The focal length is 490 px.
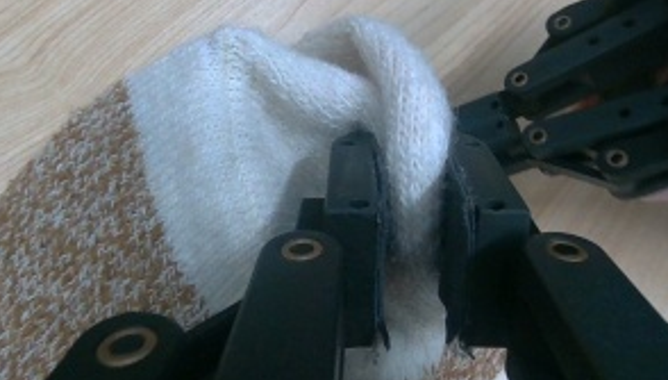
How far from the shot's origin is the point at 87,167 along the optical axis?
0.18 m

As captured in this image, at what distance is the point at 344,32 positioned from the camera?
0.12 m

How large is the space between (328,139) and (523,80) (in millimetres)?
71

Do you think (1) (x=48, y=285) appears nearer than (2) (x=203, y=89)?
No

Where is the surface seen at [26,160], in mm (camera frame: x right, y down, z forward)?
(-109, -11, 180)

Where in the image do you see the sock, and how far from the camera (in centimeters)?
(253, 167), 14.0 centimeters

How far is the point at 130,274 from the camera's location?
0.16 metres

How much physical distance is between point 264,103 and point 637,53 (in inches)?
4.27

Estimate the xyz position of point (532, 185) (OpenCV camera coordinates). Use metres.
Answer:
(0.084, -0.002, 0.204)

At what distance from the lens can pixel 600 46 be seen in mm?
139

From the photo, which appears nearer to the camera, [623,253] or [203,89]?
[203,89]

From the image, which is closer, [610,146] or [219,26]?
[610,146]

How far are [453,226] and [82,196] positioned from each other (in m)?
0.14

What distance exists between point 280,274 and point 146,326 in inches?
0.70

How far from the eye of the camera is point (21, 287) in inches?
6.22

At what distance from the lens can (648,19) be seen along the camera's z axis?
0.13 m

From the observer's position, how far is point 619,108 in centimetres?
13.0

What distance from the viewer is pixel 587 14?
14.6 cm
